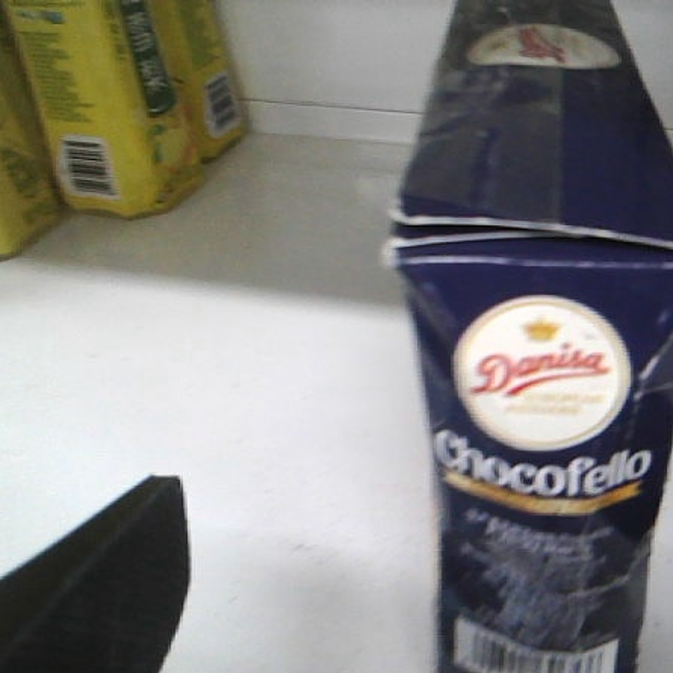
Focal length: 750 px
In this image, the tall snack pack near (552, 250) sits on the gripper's right.
